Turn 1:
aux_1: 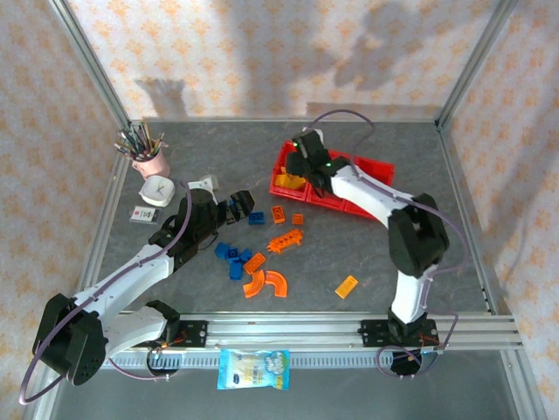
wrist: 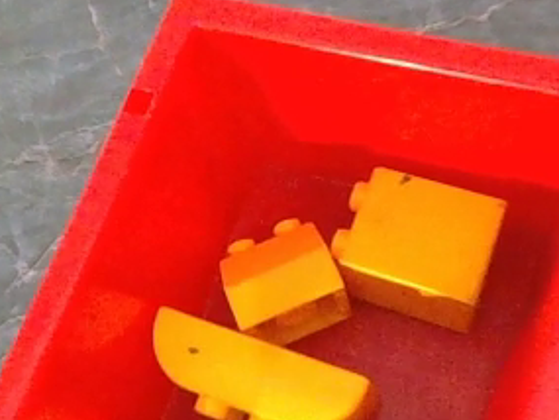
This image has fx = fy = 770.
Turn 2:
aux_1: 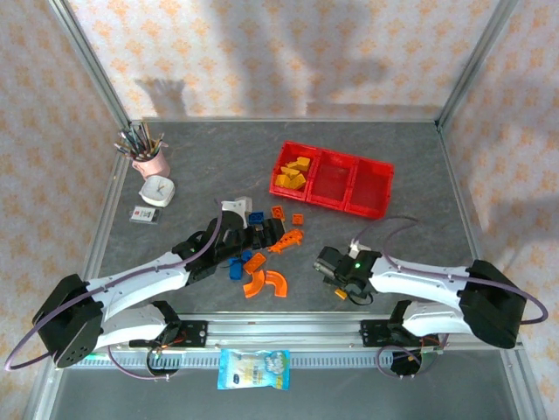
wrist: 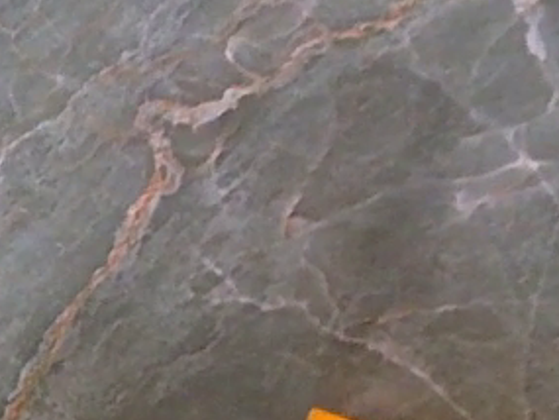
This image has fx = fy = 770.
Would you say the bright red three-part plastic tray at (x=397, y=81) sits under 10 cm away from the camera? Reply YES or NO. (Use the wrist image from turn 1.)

NO

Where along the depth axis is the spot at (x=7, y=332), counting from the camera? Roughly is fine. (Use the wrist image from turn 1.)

Close to 26 cm.

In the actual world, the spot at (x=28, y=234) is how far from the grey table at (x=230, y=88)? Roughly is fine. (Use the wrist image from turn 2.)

Close to 3 cm.

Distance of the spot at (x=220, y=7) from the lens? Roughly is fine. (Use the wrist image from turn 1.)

Roughly 20 cm.

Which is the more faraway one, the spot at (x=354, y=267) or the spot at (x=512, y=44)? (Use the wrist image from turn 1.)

I'd go with the spot at (x=512, y=44).

